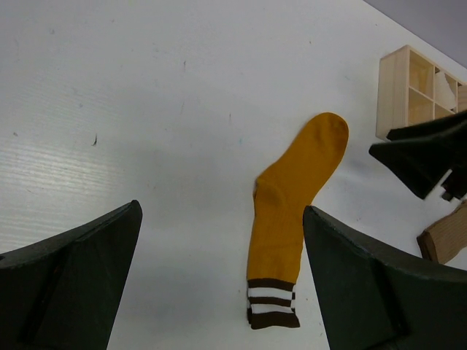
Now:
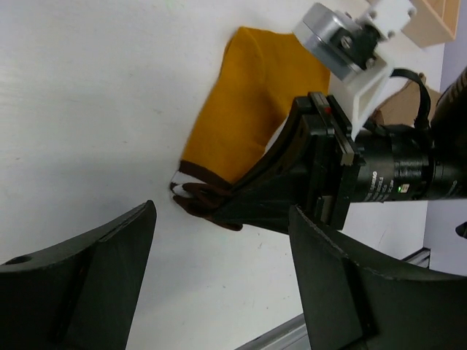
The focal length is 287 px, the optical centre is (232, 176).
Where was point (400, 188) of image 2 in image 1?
hidden
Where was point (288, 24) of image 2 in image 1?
[341, 174]
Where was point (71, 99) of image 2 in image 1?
[214, 226]
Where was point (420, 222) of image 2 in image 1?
out of view
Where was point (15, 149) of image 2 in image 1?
[186, 251]
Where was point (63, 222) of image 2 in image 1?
[200, 295]
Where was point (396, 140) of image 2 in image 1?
hidden
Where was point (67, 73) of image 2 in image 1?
[214, 212]
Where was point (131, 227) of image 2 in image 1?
on the gripper
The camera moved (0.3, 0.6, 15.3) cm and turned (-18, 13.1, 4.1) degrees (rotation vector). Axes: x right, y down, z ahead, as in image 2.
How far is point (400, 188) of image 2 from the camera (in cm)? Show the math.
Same point in image 1: hidden, so can't triangulate
Depth ≈ 20.4 cm
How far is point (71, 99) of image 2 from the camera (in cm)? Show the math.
Same point in image 1: (214, 226)
Lens distortion: small
With the camera's turn undone = (214, 226) rotated by (18, -13.1, -4.1) degrees = (146, 139)
Shift in x = 146 - 71 = 75 px
Pixels from centre = 146 - 232 = -86 px
Depth = (focal length × move right - pixels from centre × move ahead) / shift = (287 × 0.3 - (-86) × 15.3) / 75 = (86.1 - (-1315.8)) / 75 = 1401.9 / 75 = 18.7 cm
